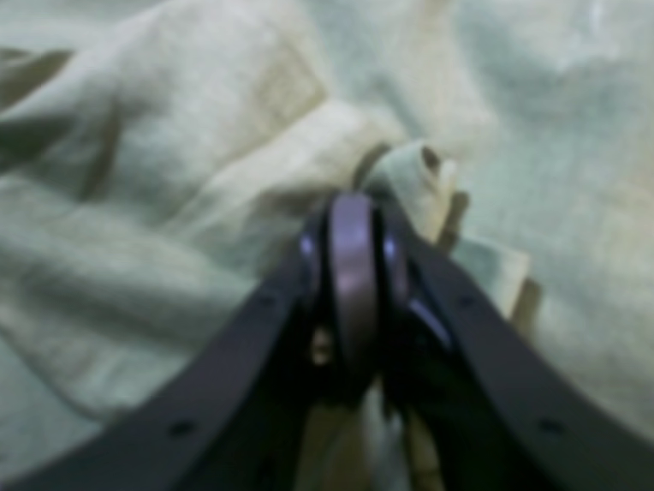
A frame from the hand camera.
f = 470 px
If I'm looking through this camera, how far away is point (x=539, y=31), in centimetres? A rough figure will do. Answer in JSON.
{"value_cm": 13}

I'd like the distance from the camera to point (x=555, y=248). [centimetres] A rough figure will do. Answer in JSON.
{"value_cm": 11}

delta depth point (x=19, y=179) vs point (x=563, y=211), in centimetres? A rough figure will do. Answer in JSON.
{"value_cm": 3}

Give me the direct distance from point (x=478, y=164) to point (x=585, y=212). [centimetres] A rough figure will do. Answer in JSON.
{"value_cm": 3}

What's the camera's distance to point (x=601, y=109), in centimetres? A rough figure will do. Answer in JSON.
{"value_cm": 12}

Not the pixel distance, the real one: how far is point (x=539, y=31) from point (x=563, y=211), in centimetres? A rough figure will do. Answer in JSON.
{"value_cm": 5}

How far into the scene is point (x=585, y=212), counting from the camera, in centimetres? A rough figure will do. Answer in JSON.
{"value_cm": 11}

